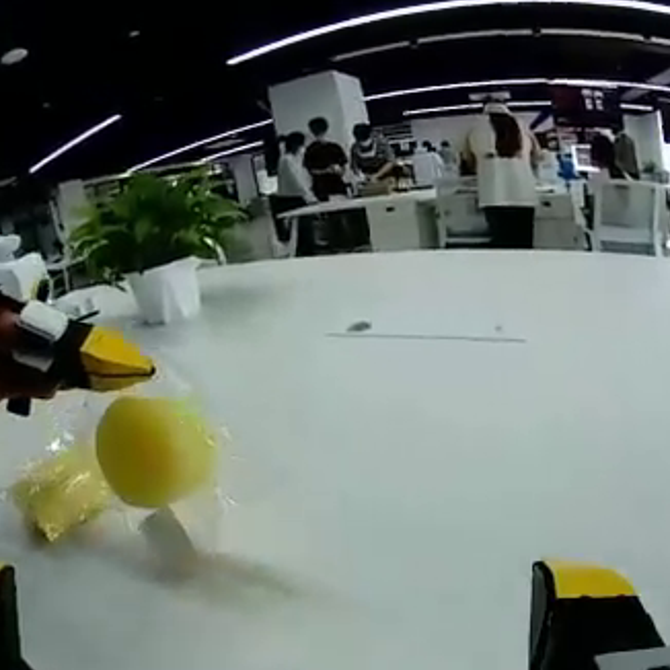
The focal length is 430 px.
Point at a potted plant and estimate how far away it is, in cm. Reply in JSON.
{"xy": [155, 237], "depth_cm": 81.0}
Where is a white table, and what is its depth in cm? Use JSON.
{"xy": [539, 451], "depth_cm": 31.4}
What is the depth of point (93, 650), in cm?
22.7
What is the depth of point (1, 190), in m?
5.00
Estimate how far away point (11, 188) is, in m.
5.09
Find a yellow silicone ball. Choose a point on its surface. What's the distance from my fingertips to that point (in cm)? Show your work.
Where the fingertips would meet: pixel (310, 557), depth ≈ 12.8 cm
Yellow silicone ball: pixel (155, 451), depth ≈ 25.4 cm
Ahead = object depth - fingertip depth = 25.4 - 12.8 = 12.6 cm
Right of the fingertips ≈ -8.3 cm
Down from the fingertips ≈ -1.2 cm
Straight-line distance = √(ahead² + right² + down²) = √(12.6² + (-8.3)² + (-1.2)²) = 15.1 cm
